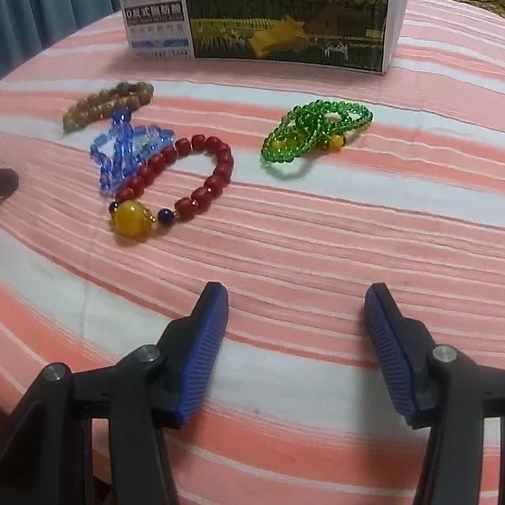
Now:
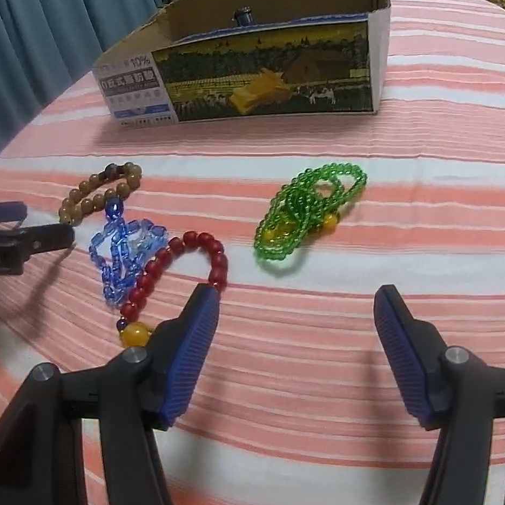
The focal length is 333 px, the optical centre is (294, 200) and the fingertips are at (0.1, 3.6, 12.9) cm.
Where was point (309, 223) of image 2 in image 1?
[317, 138]
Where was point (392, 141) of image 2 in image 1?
[397, 96]
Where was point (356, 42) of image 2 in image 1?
[376, 5]
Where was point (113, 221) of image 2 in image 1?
[119, 126]
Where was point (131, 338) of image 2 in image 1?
[124, 216]
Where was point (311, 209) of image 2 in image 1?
[320, 126]
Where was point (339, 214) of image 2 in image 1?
[345, 138]
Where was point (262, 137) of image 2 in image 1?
[275, 77]
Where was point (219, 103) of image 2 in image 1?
[237, 44]
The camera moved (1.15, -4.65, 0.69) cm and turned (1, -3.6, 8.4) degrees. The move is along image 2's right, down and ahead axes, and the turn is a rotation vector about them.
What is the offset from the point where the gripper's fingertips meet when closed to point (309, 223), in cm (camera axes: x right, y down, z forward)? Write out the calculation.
In image 1: (317, 138)
Lens distortion: small
Corrected for the turn = (317, 138) rotated by (-1, 3.6, -8.4) degrees = (329, 139)
Disparity in y = 139 - 223 = -84 px
Pixels from centre = 139 - 200 = -61 px
Depth = (focal length * move down - pixels from centre * move ahead) / disparity = (333 * (-4.65) - (-61) * 0.69) / (-84) = (-1548.45 - (-42.09)) / (-84) = -1506.36 / (-84) = 17.9 cm
Right of the camera = (x - centre x) * depth / focal length = (309 - 294) * 17.9 / 333 = 0.8 cm
Down from the camera = (y - centre y) * depth / focal length = (223 - 200) * 17.9 / 333 = 1.2 cm
From the fingertips = (right, down, depth) - fingertips = (0.8, 1.2, 17.9) - (0.1, 3.6, 12.9) = (0.7, -2.4, 5.0) cm
Would the fingertips close on that exact spot? no
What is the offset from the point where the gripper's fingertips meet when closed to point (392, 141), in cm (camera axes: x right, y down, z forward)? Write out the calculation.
In image 1: (397, 96)
Lens distortion: too large to triangulate
Depth by eye ~ 23.2 cm
Right of the camera ~ 7.1 cm
Down from the camera ~ -4.3 cm
From the fingertips = (right, down, depth) - fingertips = (7.1, -4.3, 23.2) - (0.1, 3.6, 12.9) = (7.0, -7.9, 10.3) cm
Would the fingertips close on that exact spot? no
